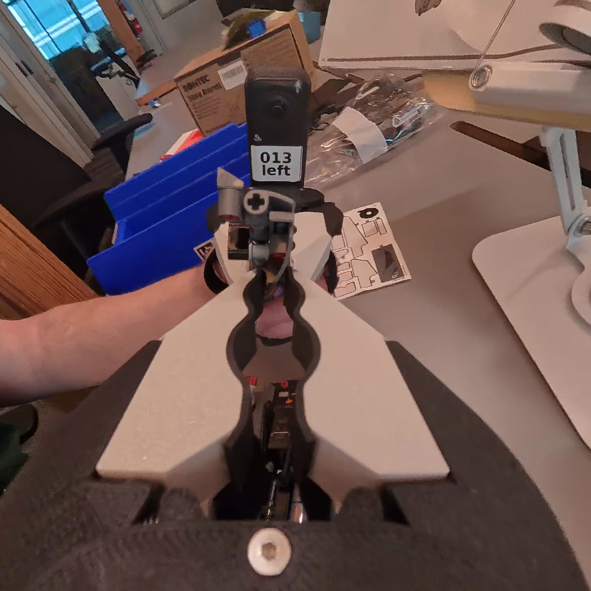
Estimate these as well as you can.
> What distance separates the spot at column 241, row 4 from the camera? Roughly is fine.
470 cm.
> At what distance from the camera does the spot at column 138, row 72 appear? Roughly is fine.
409 cm.
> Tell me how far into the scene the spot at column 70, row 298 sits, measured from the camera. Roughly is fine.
67 cm.
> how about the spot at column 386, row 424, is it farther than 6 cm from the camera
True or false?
True.
